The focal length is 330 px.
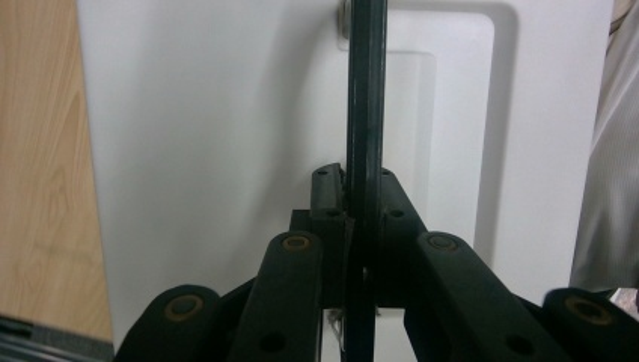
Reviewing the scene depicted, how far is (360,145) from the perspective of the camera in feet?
0.262

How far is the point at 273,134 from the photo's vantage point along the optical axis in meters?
0.172

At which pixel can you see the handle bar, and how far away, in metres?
(365, 113), 0.079 metres

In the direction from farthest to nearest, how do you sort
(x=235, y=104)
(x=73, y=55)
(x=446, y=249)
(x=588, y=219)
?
(x=588, y=219)
(x=73, y=55)
(x=235, y=104)
(x=446, y=249)

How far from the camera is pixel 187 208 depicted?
6.98 inches

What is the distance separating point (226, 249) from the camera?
182mm

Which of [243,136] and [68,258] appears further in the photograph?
[68,258]

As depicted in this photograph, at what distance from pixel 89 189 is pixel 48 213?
0.048 meters

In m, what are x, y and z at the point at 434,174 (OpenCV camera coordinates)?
(0.063, -0.004, 0.179)

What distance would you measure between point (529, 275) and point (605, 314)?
15.0 cm

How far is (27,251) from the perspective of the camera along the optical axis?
1.057ft

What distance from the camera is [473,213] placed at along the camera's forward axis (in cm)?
18.3

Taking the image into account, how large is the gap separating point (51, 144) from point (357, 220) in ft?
1.150

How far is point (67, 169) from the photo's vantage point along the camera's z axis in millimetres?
312

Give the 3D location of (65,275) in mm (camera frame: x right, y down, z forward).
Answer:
(-256, 95, 327)

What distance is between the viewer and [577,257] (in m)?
0.371

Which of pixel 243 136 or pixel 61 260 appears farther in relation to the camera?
pixel 61 260

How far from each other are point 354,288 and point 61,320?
1.277 ft
